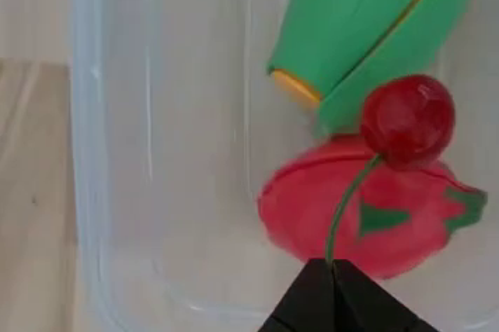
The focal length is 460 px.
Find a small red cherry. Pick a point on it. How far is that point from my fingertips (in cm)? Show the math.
Where the fingertips would meet: at (340, 278), depth ≈ 10.9 cm
Small red cherry: at (408, 118), depth ≈ 11.6 cm
Ahead = object depth - fingertip depth = 11.6 - 10.9 = 0.7 cm
Right of the fingertips ≈ 1.8 cm
Down from the fingertips ≈ -4.0 cm
Straight-line distance = sqrt(ahead^2 + right^2 + down^2) = sqrt(0.7^2 + 1.8^2 + (-4.0)^2) = 4.4 cm
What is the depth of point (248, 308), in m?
0.198
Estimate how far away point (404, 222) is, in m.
0.137
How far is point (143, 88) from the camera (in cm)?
19.0
